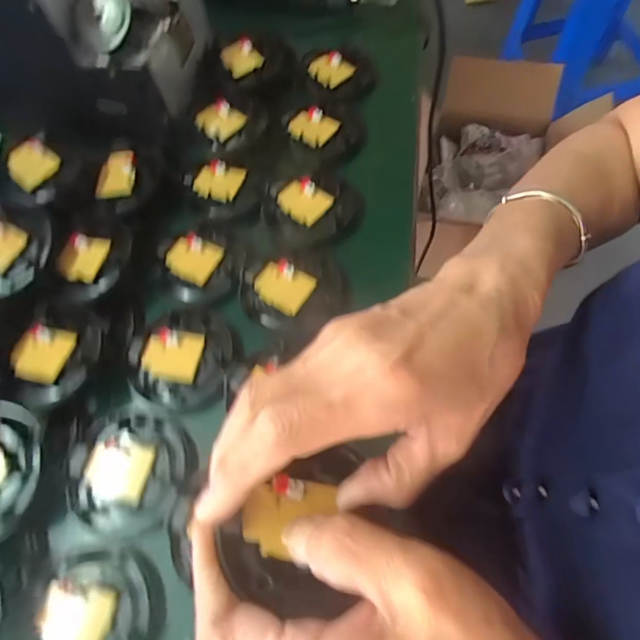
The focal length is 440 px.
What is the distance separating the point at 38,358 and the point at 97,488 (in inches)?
3.52

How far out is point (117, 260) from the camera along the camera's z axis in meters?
0.308

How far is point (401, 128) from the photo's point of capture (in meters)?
0.537

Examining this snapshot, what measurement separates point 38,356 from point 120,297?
61mm

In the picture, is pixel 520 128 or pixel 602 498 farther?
pixel 520 128

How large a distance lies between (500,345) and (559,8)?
64.10 inches

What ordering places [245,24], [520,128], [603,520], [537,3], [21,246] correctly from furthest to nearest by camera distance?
1. [537,3]
2. [520,128]
3. [245,24]
4. [21,246]
5. [603,520]

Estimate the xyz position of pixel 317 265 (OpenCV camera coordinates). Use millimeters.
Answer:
(-2, -39, 310)

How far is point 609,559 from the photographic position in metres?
0.165

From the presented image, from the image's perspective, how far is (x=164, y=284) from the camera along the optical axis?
31.1cm

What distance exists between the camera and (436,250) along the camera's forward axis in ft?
2.705

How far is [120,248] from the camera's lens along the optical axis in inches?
12.34

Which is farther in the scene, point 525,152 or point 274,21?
point 525,152

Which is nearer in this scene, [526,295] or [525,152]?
[526,295]

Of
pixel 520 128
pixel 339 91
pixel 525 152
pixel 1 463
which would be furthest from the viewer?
pixel 520 128

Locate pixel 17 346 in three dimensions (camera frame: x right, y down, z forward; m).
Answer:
(-0.193, 0.017, 0.278)

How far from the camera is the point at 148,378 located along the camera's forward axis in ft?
0.931

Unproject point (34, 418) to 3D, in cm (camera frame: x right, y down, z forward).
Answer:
(-17.2, 5.9, 26.2)

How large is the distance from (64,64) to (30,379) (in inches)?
9.00

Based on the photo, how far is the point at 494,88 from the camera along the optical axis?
1.031 meters

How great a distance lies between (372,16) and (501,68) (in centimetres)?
73.3

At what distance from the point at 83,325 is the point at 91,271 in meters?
0.041

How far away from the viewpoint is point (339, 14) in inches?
17.02
